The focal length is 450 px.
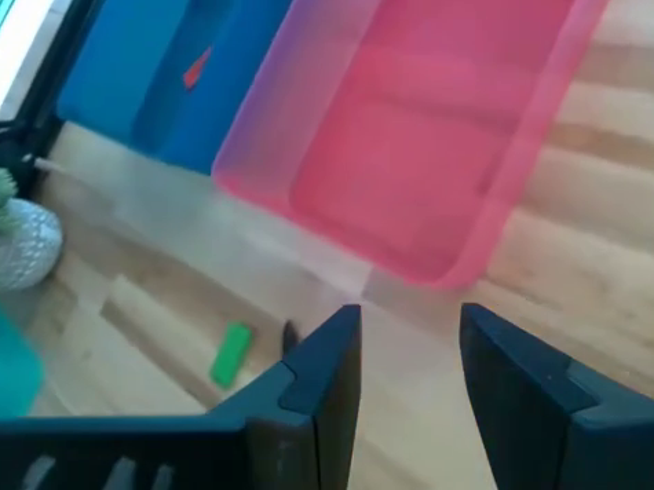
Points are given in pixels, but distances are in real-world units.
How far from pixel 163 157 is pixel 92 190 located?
191mm

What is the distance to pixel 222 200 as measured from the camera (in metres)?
0.399

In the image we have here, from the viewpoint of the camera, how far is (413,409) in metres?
0.268

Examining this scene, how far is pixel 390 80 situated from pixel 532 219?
0.154m

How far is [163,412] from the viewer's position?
1.231 ft

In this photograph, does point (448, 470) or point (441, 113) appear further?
point (441, 113)

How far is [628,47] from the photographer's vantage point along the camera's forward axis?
248 millimetres

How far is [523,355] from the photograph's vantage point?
0.074m

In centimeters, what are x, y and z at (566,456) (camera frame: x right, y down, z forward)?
(3.3, 2.9, 5.7)

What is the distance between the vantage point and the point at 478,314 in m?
0.097

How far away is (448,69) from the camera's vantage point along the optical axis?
1.019 ft

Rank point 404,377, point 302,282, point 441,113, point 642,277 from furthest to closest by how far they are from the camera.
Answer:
1. point 302,282
2. point 441,113
3. point 404,377
4. point 642,277

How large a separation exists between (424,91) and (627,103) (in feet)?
0.431

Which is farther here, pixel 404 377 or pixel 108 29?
pixel 108 29

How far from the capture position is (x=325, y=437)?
2.46 inches

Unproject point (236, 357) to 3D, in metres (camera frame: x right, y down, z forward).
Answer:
(-0.067, 0.084, 0.344)

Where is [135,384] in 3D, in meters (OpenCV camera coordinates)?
(-0.163, 0.120, 0.400)

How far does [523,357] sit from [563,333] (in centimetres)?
19.0

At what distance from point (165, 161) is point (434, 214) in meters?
0.218

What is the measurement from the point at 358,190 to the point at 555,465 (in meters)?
0.276

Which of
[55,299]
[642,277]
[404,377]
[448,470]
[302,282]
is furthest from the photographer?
[55,299]

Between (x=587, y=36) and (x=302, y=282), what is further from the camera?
(x=302, y=282)

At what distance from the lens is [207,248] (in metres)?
0.395
